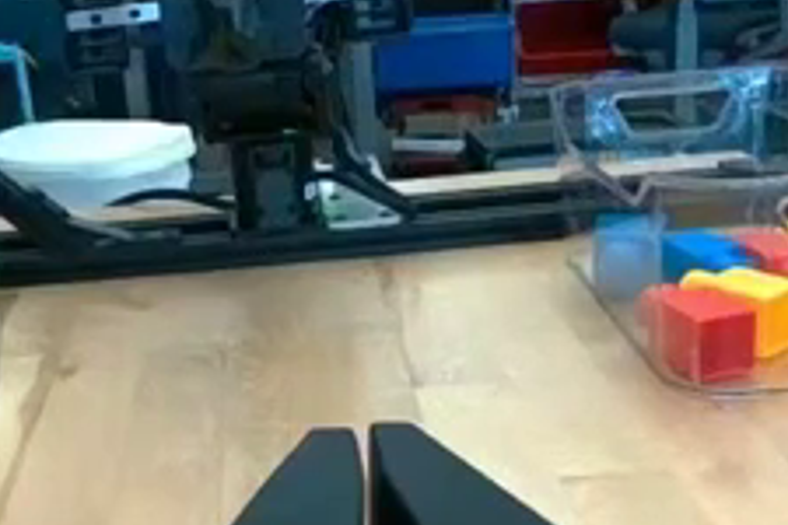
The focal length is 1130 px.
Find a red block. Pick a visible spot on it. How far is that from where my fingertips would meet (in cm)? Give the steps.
Where the fingertips would meet: pixel (363, 467), depth ≈ 10.9 cm
Red block: pixel (698, 320), depth ≈ 52.8 cm
Forward = object depth − fingertip depth = 52.8 − 10.9 = 41.9 cm
Right of the fingertips ≈ 19.7 cm
Down from the fingertips ≈ 0.3 cm
Straight-line distance = √(forward² + right² + down²) = √(41.9² + 19.7² + 0.3²) = 46.3 cm
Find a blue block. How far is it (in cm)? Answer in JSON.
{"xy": [698, 250], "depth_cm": 54.6}
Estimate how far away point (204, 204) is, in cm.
89.0
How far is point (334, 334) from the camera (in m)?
0.644
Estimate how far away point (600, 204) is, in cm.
64.9
